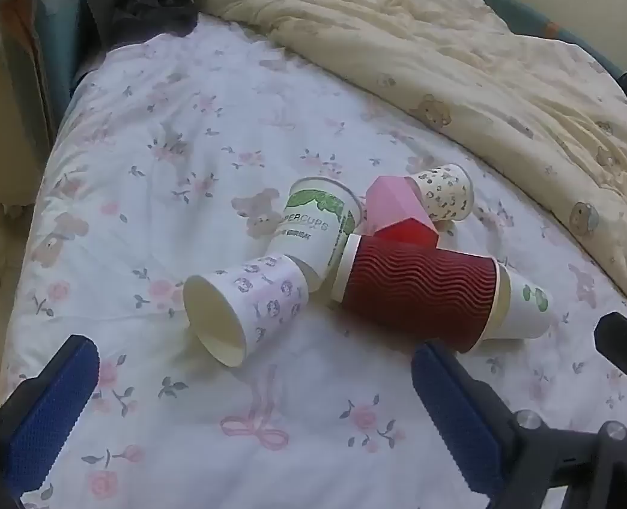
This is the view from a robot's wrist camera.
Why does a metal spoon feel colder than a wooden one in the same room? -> Metal conducts heat away from your hand faster than wood does.
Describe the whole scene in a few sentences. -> Several disposable cups with different patterns and colors lie in a loose group on a floral sheet. A cream-colored cover with small animal pictures is bunched up behind them. Dark gripper fingers with blue pads reach in from the bottom of the view.
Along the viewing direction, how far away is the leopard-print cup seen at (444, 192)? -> 382 mm.
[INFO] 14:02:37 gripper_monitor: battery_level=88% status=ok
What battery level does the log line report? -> 88%
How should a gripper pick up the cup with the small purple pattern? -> Close gently around its sides, because a thin disposable cup can crush easily.
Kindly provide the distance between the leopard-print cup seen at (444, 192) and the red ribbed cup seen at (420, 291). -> 155 mm.
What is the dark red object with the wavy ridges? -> It is a ripple-textured disposable cup lying on its side.
